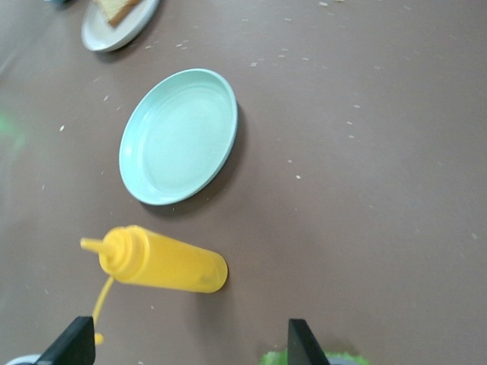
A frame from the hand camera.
Does a move to the right take the gripper toward the bottle?
no
To put the mint-green plate near (181, 130) at the bottle, which way in the frame must it move? Answer with up or down.
down
Toward which side of the photo does the mint-green plate near (181, 130) have to be moved to sit in line with the gripper?
right
Which way does the bottle need to move relative to the camera to reach the mint-green plate near (181, 130), farther or closer?
farther
